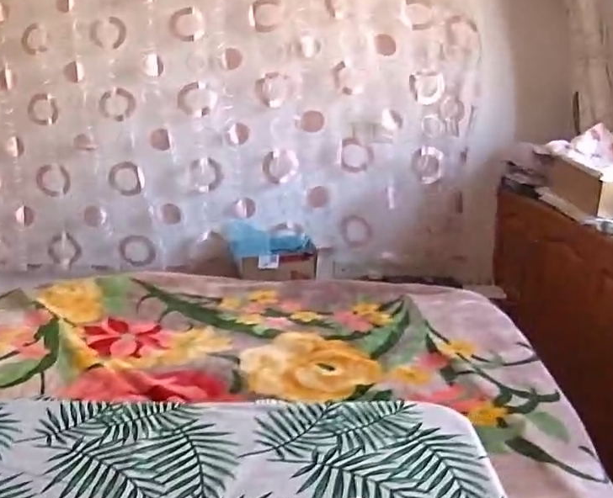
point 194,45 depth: 192 cm
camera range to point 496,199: 213 cm
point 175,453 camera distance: 41 cm
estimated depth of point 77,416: 45 cm
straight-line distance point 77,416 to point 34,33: 196 cm
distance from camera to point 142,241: 209 cm
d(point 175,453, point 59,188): 190 cm
